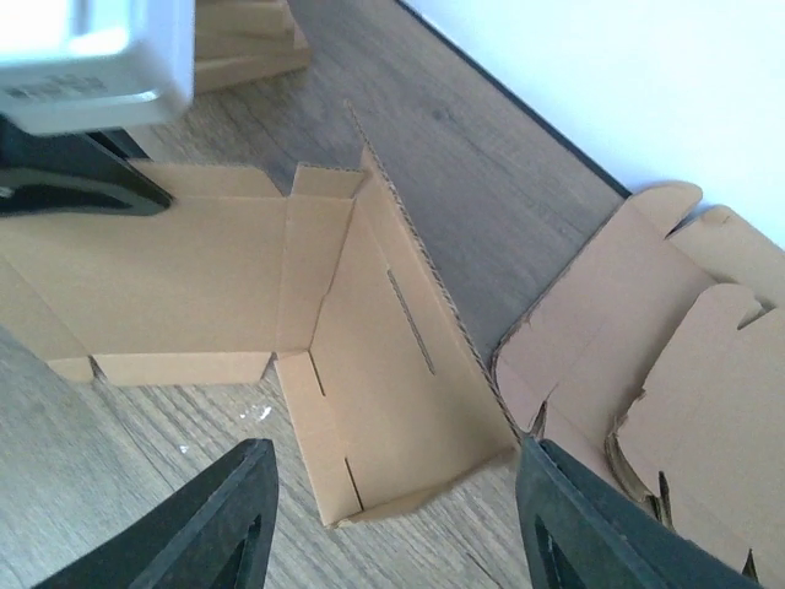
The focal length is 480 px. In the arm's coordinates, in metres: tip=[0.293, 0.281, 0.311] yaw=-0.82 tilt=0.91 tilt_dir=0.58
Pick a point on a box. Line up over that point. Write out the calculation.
Box: at (662, 356)
Spot straight below the gripper: (313, 510)
Offset right in the image ≈ 0.307 m
Offset up in the image ≈ 0.132 m
Image right, in the arm's axes = (cos(yaw), sin(yaw)) = (cos(-0.82), sin(-0.82)) = (0.682, -0.731)
Image up, in the arm's axes = (-sin(yaw), cos(yaw)) = (0.731, 0.682)
Move = offset right × image right + offset up × image up = 0.307 × (0.682, -0.731) + 0.132 × (0.731, 0.682) = (0.306, -0.134) m
Target = tip + move = (0.293, 0.281) + (0.306, -0.134) = (0.599, 0.147) m
Length of the move = √(0.306² + (-0.134)²) = 0.334 m
Lined up to begin with (within 0.02 m)? 0.334 ≥ 0.02, so no
